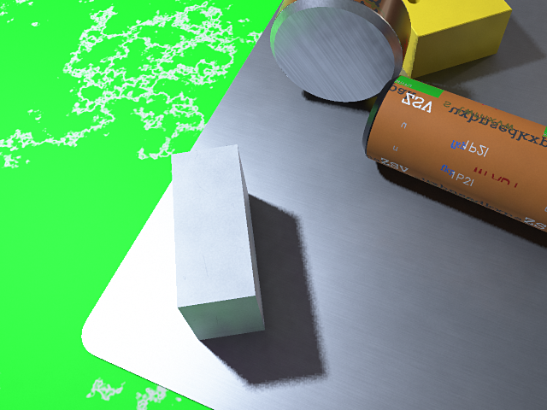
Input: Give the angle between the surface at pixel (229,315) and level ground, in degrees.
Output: Roughly 90 deg.
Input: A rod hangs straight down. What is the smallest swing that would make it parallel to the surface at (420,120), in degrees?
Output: Roughly 62 deg.
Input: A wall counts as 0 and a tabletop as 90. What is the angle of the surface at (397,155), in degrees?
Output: Roughly 10 deg.
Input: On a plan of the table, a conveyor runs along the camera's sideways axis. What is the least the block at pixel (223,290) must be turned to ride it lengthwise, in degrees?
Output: Roughly 83 deg.
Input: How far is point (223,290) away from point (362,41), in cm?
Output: Roughly 16.9 centimetres.
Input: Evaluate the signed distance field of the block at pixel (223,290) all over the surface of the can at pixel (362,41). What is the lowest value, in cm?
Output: Roughly 8.4 centimetres.
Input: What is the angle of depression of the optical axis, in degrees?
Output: Roughly 59 deg.
